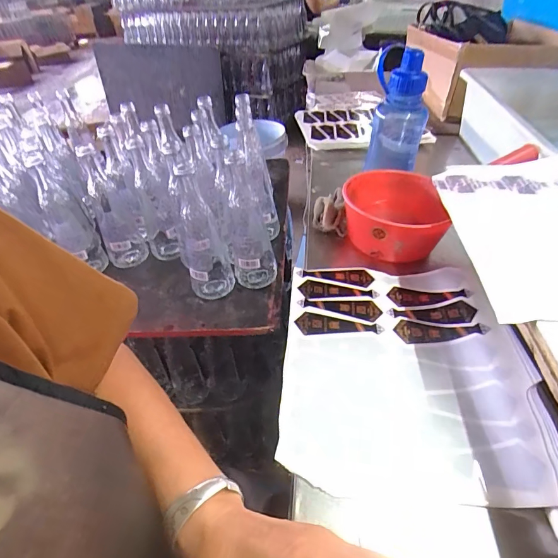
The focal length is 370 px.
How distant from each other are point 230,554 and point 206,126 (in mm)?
638

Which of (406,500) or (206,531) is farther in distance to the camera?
(406,500)

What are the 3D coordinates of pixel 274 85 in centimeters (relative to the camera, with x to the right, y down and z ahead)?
(-2.8, -113.7, 218.2)

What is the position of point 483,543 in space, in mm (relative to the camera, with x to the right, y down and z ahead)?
(166, 214, 301)

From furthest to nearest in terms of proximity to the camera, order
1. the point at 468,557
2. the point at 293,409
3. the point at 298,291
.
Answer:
the point at 298,291
the point at 293,409
the point at 468,557

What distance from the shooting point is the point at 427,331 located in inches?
18.31

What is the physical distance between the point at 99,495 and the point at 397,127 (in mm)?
739

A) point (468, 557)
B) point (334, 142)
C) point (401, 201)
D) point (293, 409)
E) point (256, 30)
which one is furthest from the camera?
point (256, 30)

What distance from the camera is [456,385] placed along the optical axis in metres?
0.41

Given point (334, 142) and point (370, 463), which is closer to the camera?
point (370, 463)

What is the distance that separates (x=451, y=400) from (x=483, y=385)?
41 millimetres

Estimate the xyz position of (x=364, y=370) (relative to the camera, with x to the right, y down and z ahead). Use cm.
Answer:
(9.6, 10.3, 41.8)

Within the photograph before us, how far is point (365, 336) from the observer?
45.4 cm

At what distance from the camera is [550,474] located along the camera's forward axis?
1.055 feet

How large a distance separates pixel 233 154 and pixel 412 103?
32.7 cm

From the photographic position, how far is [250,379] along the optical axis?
712mm

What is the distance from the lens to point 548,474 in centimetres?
32.1

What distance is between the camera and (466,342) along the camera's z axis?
443 mm

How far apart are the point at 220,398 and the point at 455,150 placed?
0.86 m

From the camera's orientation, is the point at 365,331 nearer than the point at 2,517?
No

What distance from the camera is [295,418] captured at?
37.9 centimetres

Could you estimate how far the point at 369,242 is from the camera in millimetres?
548

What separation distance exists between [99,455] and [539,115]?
1270 millimetres
